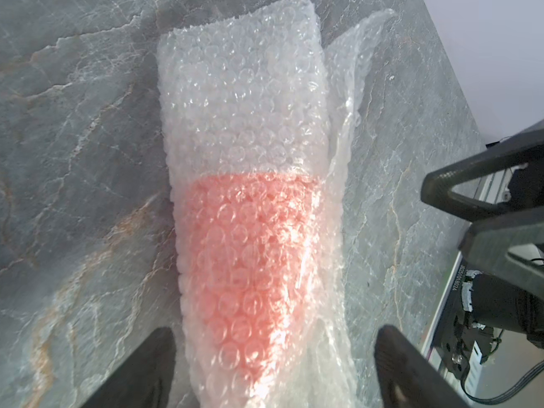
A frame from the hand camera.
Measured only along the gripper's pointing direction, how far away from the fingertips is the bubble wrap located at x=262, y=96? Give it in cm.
8.7 cm.
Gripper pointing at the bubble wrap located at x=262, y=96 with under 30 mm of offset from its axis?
No.
